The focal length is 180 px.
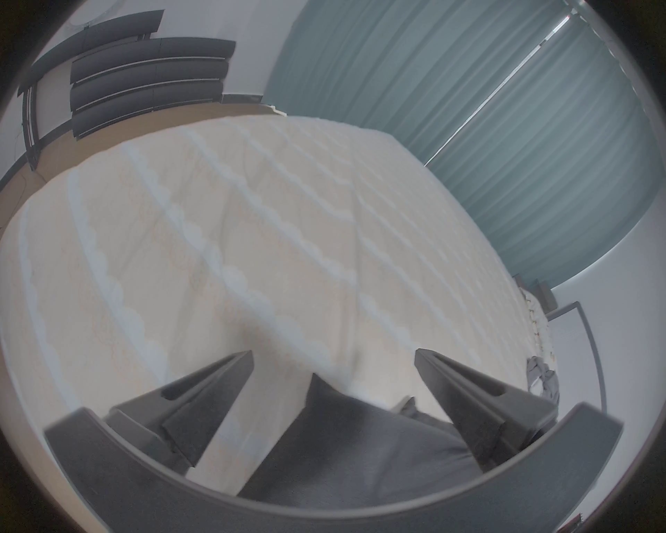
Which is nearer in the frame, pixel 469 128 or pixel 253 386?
pixel 253 386

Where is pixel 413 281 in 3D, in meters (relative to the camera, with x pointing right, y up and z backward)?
(0.112, -0.019, -0.237)

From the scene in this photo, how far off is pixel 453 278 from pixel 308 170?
329mm

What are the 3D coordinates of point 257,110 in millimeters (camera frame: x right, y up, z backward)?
(-654, 1370, -1192)

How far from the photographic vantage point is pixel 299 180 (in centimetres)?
22.1

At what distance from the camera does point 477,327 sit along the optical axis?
289mm

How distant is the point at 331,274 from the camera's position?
17.1 centimetres

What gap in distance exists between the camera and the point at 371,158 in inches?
16.98

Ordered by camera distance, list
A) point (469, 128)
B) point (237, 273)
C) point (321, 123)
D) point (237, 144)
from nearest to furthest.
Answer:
point (237, 273) → point (237, 144) → point (321, 123) → point (469, 128)

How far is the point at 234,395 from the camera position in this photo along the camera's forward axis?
72 mm

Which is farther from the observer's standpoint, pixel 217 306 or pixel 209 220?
pixel 209 220

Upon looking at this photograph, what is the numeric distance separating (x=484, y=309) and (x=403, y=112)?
1.37m

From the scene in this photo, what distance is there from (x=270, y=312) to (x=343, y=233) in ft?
0.41

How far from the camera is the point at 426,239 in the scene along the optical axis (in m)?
0.34

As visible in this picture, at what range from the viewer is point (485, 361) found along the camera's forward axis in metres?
0.25

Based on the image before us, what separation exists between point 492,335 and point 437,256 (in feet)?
0.80

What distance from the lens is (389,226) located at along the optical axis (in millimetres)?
277

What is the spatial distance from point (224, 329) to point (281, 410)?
2.59 inches

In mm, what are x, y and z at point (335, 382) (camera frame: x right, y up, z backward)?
(2, -88, -124)

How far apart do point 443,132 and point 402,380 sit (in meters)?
1.49

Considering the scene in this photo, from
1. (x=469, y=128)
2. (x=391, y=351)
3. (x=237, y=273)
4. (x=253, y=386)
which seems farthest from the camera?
(x=469, y=128)

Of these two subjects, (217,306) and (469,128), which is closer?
(217,306)

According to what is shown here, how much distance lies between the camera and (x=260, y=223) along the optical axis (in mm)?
159
